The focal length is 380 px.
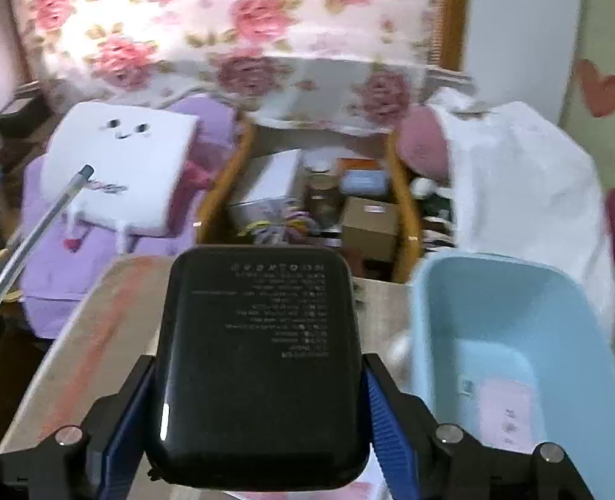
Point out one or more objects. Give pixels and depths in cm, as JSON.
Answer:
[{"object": "light blue plastic basket", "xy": [523, 326], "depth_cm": 46.7}, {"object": "flat black power bank", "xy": [261, 363], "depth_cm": 9.7}]

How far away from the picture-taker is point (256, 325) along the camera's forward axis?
0.103m

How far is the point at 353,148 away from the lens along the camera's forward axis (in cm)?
113.4

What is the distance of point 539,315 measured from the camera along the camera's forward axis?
44.6cm

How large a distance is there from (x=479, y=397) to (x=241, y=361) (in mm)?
418

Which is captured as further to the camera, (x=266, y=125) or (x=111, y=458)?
(x=266, y=125)

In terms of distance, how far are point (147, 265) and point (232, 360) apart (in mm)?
565

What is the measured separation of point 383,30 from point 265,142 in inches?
19.40

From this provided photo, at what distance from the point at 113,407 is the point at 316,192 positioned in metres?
0.989

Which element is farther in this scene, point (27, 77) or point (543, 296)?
point (27, 77)

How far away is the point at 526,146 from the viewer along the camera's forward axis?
2.465ft

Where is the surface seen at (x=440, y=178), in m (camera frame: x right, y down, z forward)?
(0.309, -0.162, 0.814)

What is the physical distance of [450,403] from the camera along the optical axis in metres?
0.429

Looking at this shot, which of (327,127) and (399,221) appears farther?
(327,127)

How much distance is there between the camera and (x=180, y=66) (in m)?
0.976

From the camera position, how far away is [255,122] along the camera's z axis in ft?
3.552

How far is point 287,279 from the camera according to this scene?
112 millimetres

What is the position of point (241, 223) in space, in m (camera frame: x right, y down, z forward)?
(-0.161, -0.065, 0.911)
